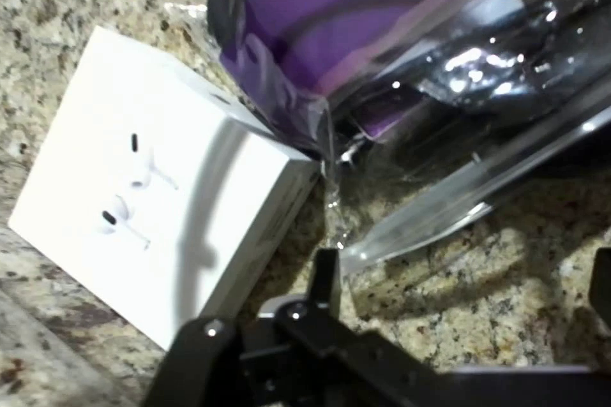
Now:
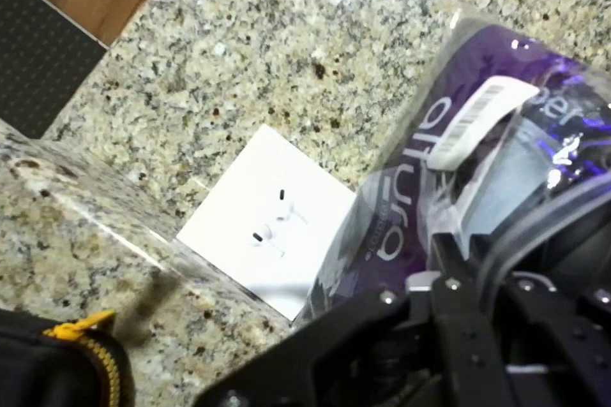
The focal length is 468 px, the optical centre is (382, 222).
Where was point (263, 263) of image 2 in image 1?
[122, 261]
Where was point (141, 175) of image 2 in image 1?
[22, 147]
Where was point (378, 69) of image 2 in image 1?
out of view
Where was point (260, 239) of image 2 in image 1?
[113, 221]
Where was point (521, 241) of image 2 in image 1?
moved
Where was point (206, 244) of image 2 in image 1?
[43, 236]
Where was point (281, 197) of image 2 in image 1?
[134, 147]
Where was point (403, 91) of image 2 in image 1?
out of view
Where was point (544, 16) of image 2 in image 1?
out of view
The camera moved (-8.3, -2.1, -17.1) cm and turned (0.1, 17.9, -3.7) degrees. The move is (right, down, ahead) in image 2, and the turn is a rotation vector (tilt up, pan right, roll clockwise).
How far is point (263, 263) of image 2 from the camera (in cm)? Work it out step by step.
Same point in image 1: (122, 261)
Lens distortion: small
Corrected for the turn = (122, 261) rotated by (-0.1, -17.9, 3.7) degrees = (-122, 246)
Parallax in x = -122 - 263 = -385 px
Pixels from centre = -122 - 382 = -504 px
Depth = (focal length * move right - pixels from centre * move ahead) / parallax = (468 * (-8.3) - (-504) * (-17.1)) / (-385) = (-3884.4 - 8618.4) / (-385) = -12502.8 / (-385) = 32.5 cm
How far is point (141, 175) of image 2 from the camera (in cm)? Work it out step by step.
Same point in image 1: (22, 147)
Lens distortion: small
Corrected for the turn = (22, 147) rotated by (-0.1, -17.9, 3.7) degrees = (-288, 80)
Parallax in x = -288 - 141 = -429 px
Pixels from centre = -288 - 382 = -670 px
Depth = (focal length * move right - pixels from centre * move ahead) / parallax = (468 * (-8.3) - (-670) * (-17.1)) / (-429) = (-3884.4 - 11457) / (-429) = -15341.4 / (-429) = 35.8 cm
